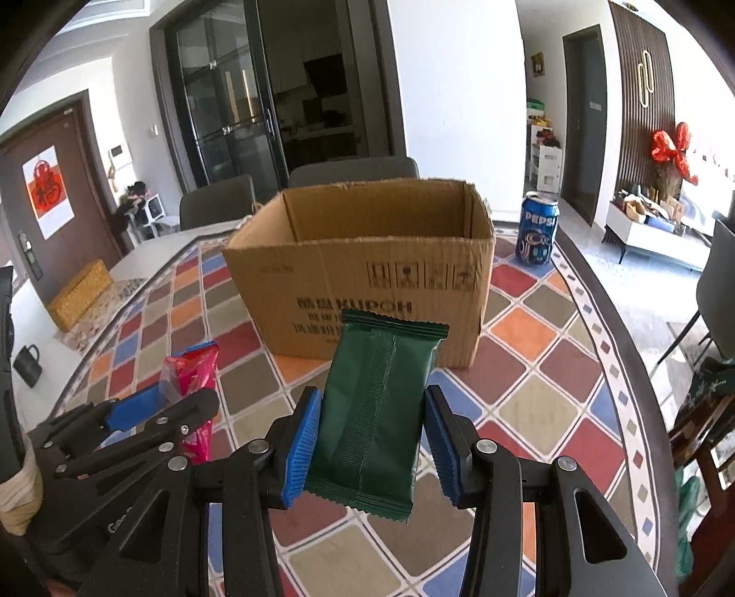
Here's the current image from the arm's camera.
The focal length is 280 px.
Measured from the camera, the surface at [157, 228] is 160.5 cm away.
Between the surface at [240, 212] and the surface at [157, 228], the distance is 141.5 cm.
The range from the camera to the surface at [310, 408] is 9.7 cm.
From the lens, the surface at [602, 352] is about 25.7 cm away.
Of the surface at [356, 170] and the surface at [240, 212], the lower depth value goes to the surface at [356, 170].
